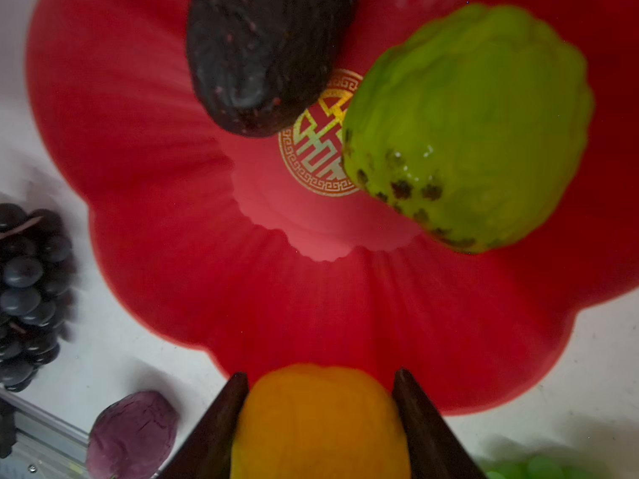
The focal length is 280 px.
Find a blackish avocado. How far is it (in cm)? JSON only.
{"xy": [266, 25], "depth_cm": 9.3}
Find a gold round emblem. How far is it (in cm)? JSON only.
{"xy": [312, 139], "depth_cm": 15.3}
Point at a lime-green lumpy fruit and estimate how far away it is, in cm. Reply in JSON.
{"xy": [469, 114], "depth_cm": 7.3}
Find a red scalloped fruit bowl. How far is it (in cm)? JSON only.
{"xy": [272, 274], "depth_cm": 16.9}
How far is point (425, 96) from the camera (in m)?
0.07
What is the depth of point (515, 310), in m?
0.12
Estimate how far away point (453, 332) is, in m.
0.14
